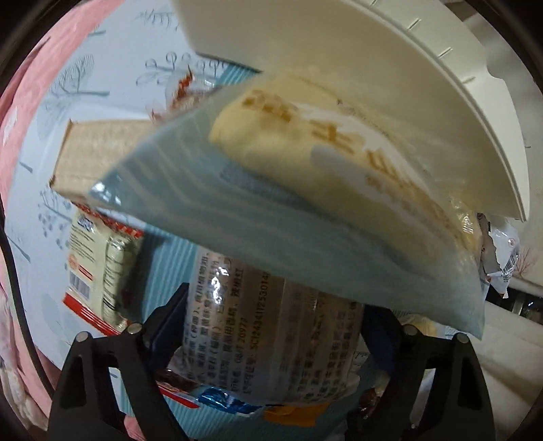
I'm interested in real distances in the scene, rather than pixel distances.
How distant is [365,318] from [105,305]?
0.162m

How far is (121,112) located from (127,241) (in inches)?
3.55

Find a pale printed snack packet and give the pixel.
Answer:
(265, 339)

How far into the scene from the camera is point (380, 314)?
0.078m

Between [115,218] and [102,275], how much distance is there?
0.041 metres

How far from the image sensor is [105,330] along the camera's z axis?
0.104m

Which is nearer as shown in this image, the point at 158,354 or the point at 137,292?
the point at 158,354

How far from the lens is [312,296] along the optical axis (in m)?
0.080

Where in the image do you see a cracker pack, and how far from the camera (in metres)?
(98, 159), 0.100 metres

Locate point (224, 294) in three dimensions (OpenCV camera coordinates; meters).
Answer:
(-0.018, 0.025, 0.078)

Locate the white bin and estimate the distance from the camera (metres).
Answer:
(407,84), 0.063 metres

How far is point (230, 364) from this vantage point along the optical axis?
0.073m

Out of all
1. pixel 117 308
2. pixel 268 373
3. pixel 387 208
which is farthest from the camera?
pixel 117 308

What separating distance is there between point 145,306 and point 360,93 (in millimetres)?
181

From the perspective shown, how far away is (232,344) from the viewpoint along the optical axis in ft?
0.246

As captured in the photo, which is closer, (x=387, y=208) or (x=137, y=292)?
(x=387, y=208)

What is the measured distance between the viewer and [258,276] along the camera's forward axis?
7.8 centimetres

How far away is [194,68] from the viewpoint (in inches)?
4.17

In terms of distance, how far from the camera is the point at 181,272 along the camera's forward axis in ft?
0.372

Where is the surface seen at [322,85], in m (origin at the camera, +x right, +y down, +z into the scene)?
(0.031, -0.085, 0.099)
